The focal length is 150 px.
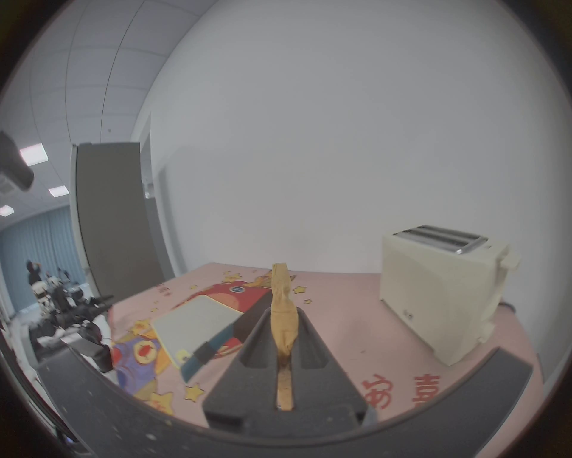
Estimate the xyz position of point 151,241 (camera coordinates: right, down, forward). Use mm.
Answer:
(-882, 82, 815)

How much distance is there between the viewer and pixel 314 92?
0.383 metres

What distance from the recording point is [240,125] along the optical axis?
55.0cm

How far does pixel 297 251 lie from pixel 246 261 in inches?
11.16

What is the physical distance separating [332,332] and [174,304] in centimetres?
50.3

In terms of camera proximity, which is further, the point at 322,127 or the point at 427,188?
the point at 322,127

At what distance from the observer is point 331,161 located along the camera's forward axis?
42.0 cm

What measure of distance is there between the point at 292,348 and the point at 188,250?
47.44 inches

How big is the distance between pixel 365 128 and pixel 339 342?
508 millimetres

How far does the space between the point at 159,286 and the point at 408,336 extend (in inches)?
35.84

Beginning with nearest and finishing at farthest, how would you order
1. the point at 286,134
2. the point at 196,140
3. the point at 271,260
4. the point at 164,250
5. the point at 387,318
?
the point at 387,318
the point at 286,134
the point at 271,260
the point at 196,140
the point at 164,250

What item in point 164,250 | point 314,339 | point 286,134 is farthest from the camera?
point 164,250

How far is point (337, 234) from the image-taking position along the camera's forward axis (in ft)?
1.501

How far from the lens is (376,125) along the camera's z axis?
33.3 centimetres

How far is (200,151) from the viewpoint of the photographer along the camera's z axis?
714 mm

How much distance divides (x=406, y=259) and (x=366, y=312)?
15.2 centimetres

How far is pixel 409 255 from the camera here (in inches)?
7.71

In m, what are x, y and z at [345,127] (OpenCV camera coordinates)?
(0.167, -0.288, 0.377)

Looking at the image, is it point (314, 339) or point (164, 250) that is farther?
point (164, 250)

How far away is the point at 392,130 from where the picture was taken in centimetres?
31.6

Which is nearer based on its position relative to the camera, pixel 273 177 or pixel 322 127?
pixel 322 127

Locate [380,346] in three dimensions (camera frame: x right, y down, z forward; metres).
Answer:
(0.156, 0.194, 0.192)

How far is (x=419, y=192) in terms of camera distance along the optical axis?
0.315 meters
